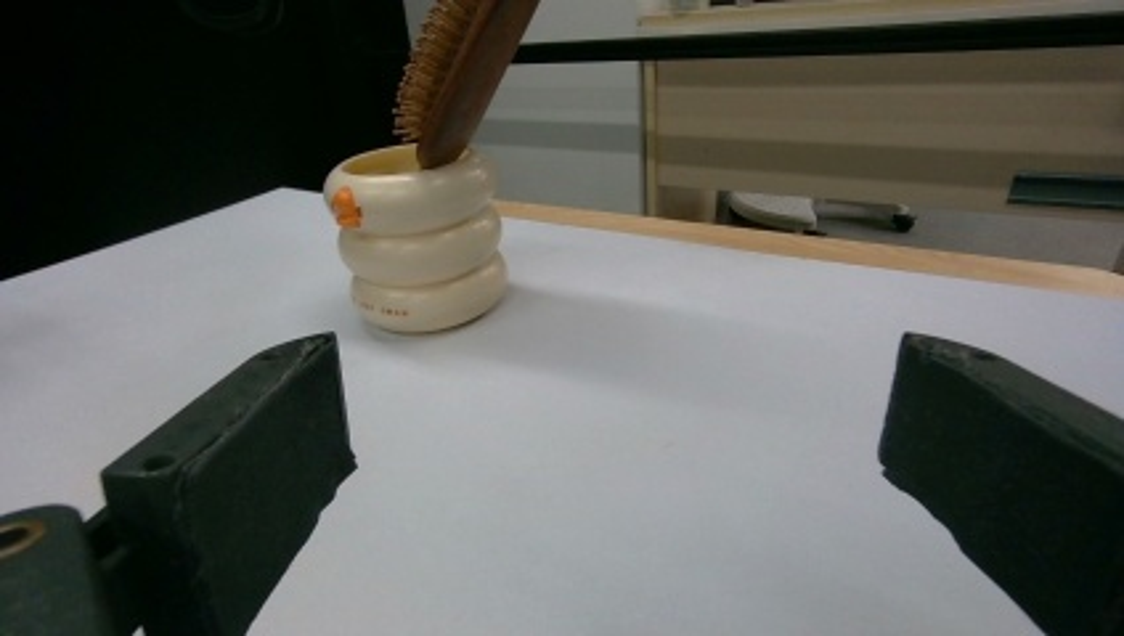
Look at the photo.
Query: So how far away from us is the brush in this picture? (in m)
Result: 0.275 meters.
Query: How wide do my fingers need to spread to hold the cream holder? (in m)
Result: 0.095 meters.
